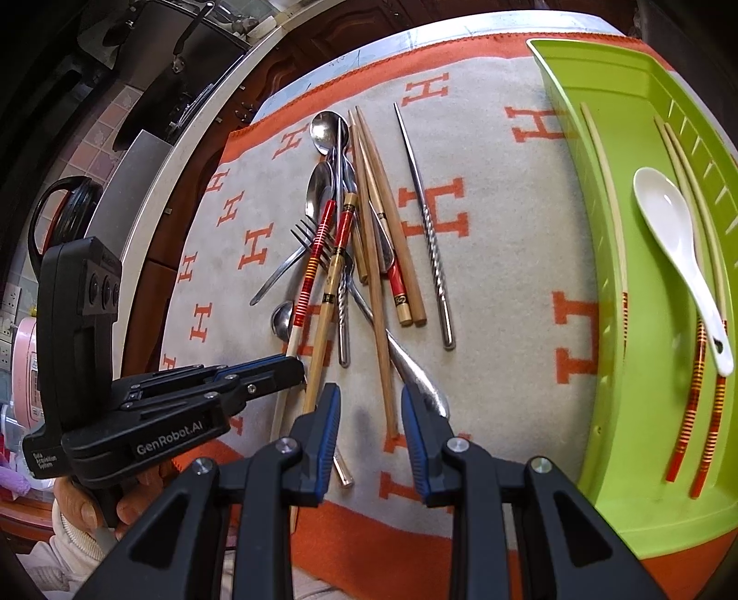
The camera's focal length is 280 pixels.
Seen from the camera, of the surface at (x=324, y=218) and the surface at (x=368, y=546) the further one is the surface at (x=324, y=218).
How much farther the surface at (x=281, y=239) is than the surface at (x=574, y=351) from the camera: 12.4 cm.
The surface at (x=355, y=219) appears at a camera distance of 17.9 cm.
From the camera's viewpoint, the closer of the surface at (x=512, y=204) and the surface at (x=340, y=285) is the surface at (x=512, y=204).
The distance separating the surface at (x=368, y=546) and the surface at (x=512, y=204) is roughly 21.2 cm.
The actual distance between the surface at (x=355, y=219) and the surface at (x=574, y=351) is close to 15.0 cm.
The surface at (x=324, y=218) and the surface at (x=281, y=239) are 6.7 cm apart.
